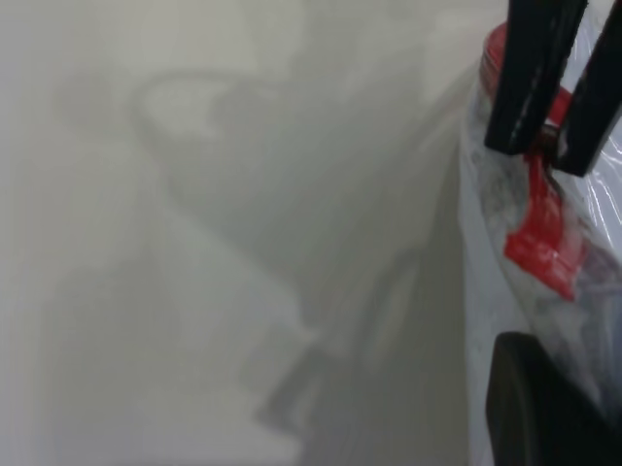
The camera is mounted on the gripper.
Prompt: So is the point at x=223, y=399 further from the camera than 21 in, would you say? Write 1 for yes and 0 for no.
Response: 0

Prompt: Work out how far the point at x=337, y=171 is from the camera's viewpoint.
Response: ~10.3 in.

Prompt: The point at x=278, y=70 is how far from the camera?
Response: ~11.0 in.

